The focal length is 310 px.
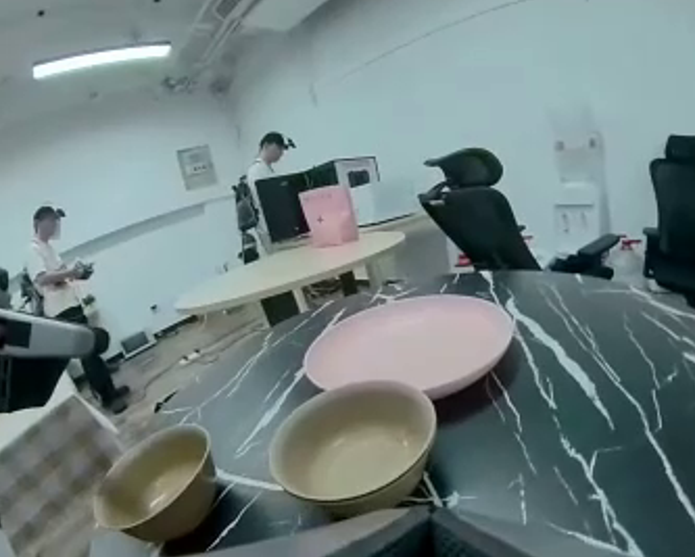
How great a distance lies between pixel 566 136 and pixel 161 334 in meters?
4.67

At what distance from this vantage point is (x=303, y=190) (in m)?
2.55

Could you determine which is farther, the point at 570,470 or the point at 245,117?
the point at 245,117

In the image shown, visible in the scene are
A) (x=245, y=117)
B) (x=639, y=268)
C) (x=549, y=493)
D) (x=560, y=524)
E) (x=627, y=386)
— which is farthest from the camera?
(x=245, y=117)

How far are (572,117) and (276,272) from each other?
180.9 cm

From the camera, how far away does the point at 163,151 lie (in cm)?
396.4

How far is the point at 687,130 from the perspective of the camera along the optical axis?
3.563ft

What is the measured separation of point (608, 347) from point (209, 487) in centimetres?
41.6

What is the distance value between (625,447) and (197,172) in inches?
193.20

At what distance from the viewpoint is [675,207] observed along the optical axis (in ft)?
3.77

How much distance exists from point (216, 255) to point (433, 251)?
3.09 metres

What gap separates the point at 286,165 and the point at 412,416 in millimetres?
4035

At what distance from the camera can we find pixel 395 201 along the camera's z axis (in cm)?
215.5

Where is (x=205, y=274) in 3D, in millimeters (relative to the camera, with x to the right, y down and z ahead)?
(-1933, -105, 4396)

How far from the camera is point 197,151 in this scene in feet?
13.86

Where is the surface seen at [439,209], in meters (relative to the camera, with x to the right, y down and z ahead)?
(0.333, -0.268, 1.171)

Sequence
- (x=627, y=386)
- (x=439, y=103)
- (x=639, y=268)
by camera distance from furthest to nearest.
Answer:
1. (x=439, y=103)
2. (x=639, y=268)
3. (x=627, y=386)

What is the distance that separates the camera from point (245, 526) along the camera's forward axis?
0.640ft

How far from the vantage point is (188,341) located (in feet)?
11.71

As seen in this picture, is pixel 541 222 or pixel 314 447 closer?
pixel 314 447

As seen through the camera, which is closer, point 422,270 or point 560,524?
point 560,524

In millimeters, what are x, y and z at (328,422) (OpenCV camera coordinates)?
(-19, 115, 243)

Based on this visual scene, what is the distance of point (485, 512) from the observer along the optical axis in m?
0.15
